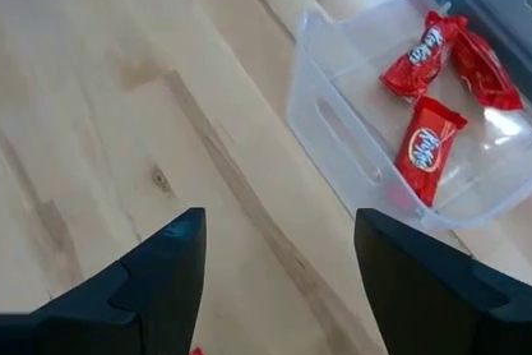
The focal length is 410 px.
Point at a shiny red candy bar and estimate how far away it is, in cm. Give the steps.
Location: (436, 123)
Edge pixels: (403, 140), (446, 158)
Span in pixels = sqrt((446 - 403)**2 + (158 - 140)**2) = 47 px
Physical span ~ 3.0 cm
Distance = focal length * physical span / span in pixels = 410 * 3.0 / 47 = 26.2 cm
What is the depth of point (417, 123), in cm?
28.0
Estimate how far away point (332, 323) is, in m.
0.24
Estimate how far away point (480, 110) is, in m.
0.31
